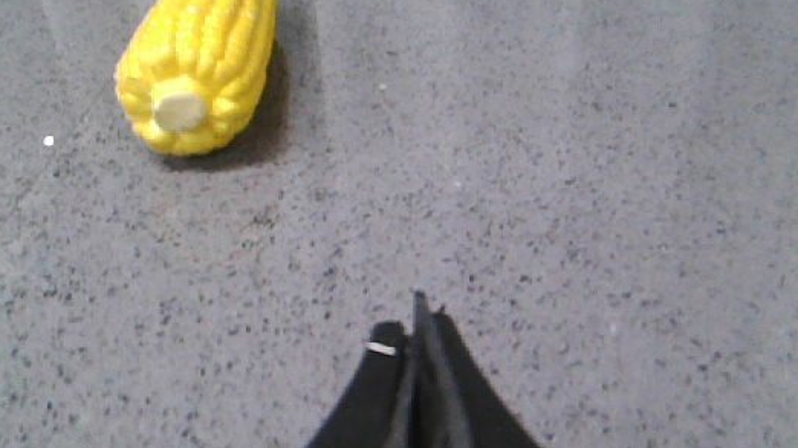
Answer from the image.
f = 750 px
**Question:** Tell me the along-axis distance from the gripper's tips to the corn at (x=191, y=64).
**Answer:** approximately 146 mm

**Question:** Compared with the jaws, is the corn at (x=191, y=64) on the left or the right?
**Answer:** left

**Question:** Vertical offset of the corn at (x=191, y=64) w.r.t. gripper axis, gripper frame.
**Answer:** up by 16 mm

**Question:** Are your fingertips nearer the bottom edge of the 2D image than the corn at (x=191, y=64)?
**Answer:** yes

